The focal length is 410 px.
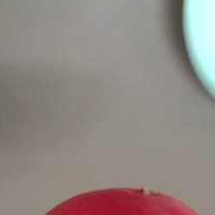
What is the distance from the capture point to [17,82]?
0.352 meters

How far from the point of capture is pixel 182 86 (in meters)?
0.370

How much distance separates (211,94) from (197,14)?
0.238 feet

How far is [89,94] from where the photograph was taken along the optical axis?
0.363 metres

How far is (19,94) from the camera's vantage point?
356 millimetres

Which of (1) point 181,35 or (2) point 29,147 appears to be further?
(2) point 29,147

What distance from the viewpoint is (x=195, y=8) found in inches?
12.84

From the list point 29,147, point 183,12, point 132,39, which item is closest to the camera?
point 183,12

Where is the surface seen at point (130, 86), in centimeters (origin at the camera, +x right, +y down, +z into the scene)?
(2.1, -1.8, 36.4)

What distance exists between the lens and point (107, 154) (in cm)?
39.0

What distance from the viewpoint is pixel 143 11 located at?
0.338 metres

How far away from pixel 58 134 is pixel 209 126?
0.143 metres

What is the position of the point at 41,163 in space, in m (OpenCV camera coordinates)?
(-0.060, 0.052, 0.385)

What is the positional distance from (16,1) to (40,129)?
111 millimetres

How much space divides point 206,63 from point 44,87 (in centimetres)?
13.9

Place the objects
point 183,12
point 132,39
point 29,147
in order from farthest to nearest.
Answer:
point 29,147 > point 132,39 > point 183,12

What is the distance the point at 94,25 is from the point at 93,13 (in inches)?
0.40

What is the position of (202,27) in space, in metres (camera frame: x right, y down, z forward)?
(0.079, -0.065, 0.336)

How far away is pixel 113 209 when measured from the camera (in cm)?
12.4

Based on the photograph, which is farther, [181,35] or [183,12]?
[181,35]

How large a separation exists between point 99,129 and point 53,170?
59mm

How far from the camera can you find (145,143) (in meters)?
0.391
